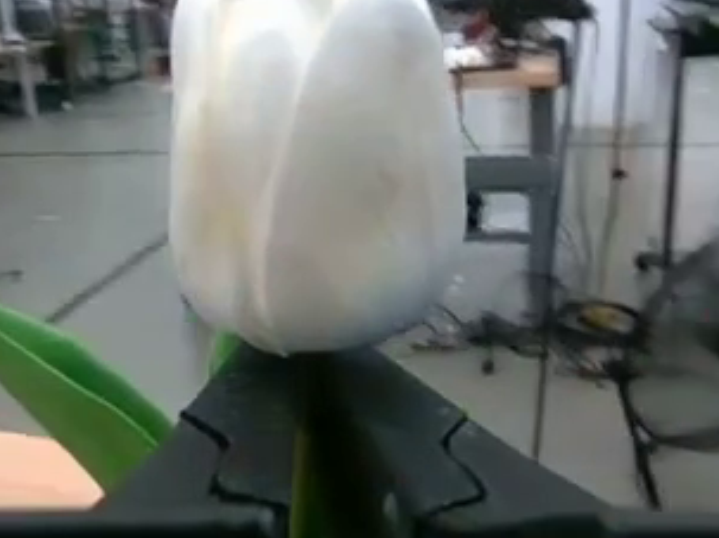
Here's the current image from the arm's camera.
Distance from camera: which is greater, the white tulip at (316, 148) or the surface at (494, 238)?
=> The surface at (494, 238).
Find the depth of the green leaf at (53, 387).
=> Around 0.11 m.
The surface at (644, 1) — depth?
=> Around 3.41 m.
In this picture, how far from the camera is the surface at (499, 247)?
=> Around 3.31 m.
